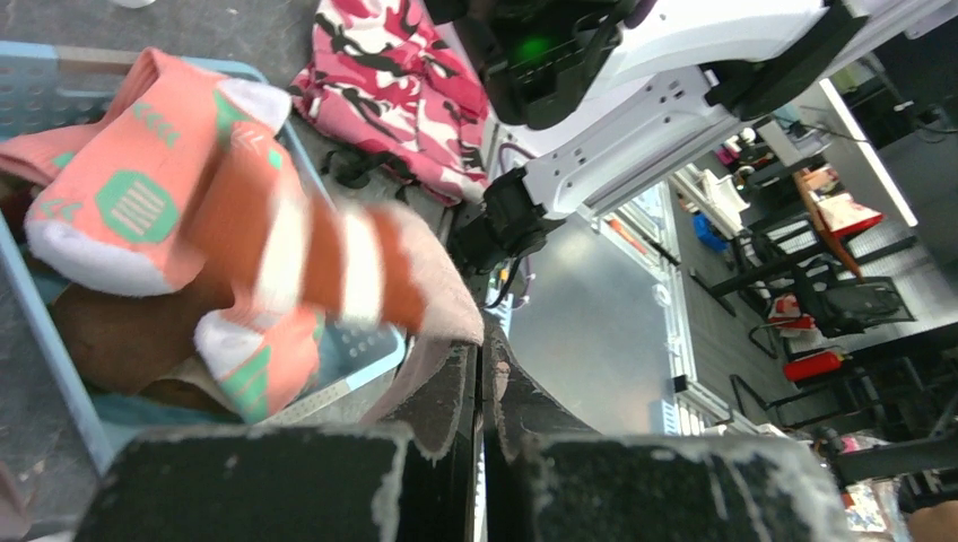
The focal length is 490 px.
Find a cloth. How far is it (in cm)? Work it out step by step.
Pixel: (388, 90)
Endpoints: (312, 34), (482, 131)
Size in pixels = sqrt((482 - 312)^2 + (131 - 34)^2) = 196 px
Actual size ≈ 25.9 cm
Depth = focal length * actual size / size in pixels = 490 * 25.9 / 196 = 64.8 cm
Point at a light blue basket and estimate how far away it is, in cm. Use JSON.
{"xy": [41, 106], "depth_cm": 34.3}
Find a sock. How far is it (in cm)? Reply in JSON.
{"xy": [104, 215], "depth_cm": 28.9}
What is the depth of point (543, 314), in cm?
69.2
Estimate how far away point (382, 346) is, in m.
0.418
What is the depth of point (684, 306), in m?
1.022
